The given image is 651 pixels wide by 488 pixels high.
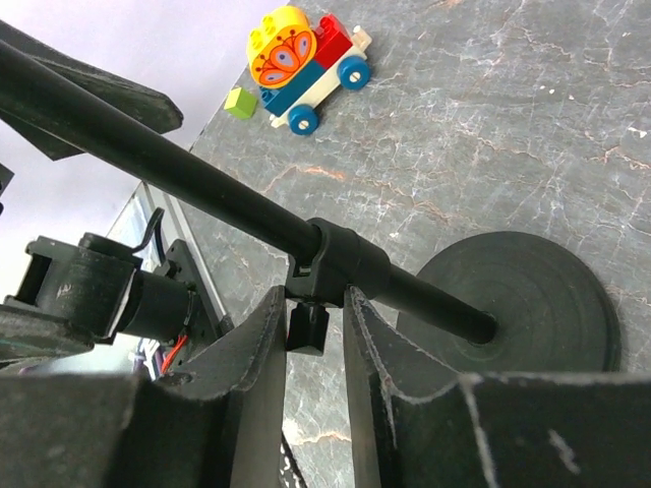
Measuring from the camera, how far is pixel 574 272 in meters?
0.213

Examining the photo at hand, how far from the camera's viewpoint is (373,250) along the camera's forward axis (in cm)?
15.4

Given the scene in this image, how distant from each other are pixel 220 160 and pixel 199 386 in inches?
19.06

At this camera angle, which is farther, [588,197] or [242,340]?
[588,197]

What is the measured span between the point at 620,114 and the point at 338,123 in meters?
0.221

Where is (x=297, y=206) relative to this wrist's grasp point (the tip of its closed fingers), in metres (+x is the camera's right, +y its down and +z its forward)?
(-0.022, -0.050, 0.245)

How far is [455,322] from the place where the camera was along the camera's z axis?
0.660 ft

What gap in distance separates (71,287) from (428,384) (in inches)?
13.51

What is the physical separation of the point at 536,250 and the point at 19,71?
0.733ft

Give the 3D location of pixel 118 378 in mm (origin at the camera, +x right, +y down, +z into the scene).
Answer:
(-16, 11, 34)

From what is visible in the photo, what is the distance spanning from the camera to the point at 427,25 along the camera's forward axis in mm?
359

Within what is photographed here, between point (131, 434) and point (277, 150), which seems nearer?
point (131, 434)

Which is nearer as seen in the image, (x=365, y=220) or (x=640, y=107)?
(x=640, y=107)

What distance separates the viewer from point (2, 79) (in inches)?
3.34

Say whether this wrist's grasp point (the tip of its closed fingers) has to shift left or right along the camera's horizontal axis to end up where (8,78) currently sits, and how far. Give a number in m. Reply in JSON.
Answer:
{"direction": "left", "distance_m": 0.059}

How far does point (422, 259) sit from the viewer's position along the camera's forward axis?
0.288m

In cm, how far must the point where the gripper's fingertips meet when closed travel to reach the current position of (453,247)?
13.7

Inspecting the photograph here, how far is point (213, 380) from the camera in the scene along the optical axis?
0.236 feet

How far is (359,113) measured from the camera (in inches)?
14.94

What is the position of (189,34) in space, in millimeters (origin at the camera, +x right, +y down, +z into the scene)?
(-180, -279, 580)

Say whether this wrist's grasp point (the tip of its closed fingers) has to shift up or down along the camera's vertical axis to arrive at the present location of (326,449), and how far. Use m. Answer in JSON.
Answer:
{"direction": "down", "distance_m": 0.119}

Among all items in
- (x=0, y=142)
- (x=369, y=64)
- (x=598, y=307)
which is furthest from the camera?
(x=0, y=142)

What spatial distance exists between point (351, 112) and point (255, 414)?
13.93 inches

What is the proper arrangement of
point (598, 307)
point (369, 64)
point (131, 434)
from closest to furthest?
1. point (131, 434)
2. point (598, 307)
3. point (369, 64)

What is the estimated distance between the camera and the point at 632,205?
0.710ft

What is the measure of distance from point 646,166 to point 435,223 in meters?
0.115

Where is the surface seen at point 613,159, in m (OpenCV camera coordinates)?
(0.150, -0.044, 0.229)
